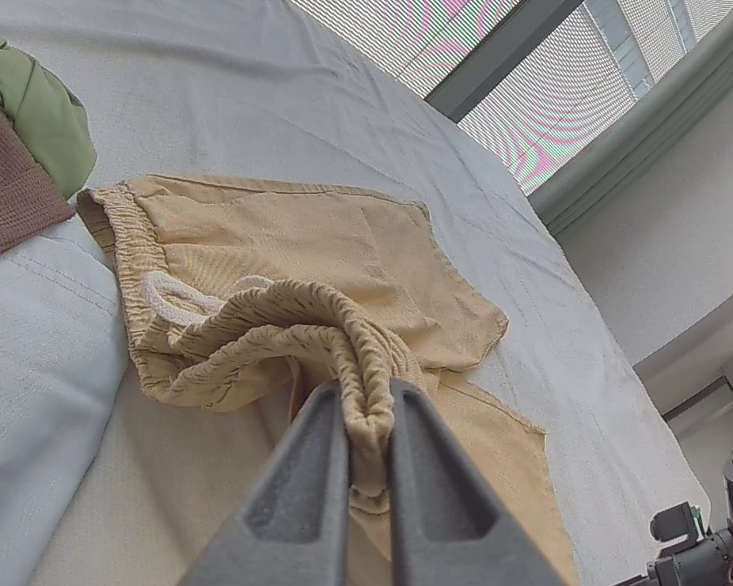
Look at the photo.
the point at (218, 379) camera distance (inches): 5.4
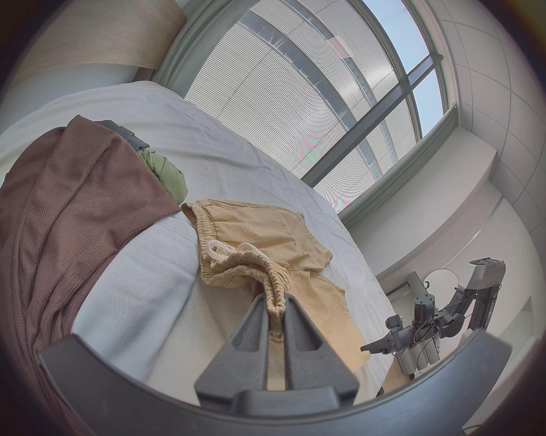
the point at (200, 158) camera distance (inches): 15.2
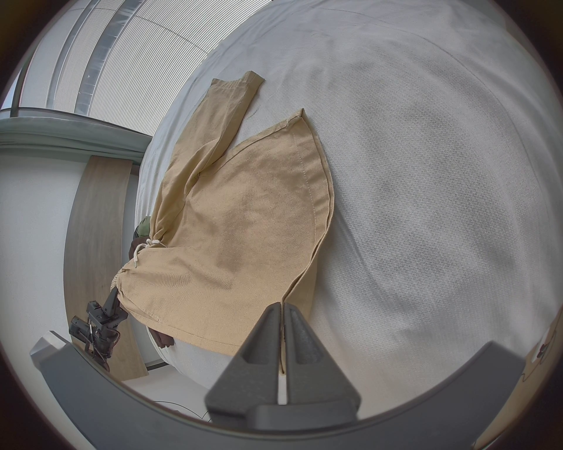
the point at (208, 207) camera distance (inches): 8.6
